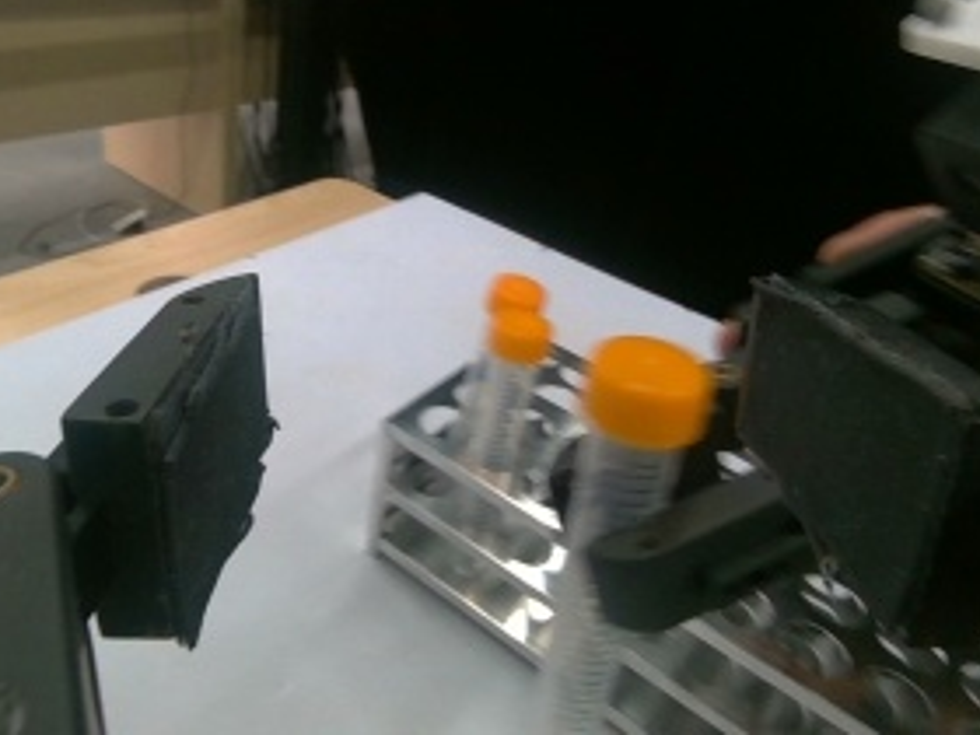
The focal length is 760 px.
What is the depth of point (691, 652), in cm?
24.5
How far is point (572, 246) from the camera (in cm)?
132.3
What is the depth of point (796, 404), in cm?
9.1
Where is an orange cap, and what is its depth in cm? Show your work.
Pixel: (652, 386)
Edges: (590, 378), (708, 408)
Span in the image = sqrt((708 - 590)**2 + (408 - 378)**2) = 122 px
Physical span ~ 2.0 cm
Depth = focal length * physical span / span in the image = 760 * 2.0 / 122 = 12.5 cm
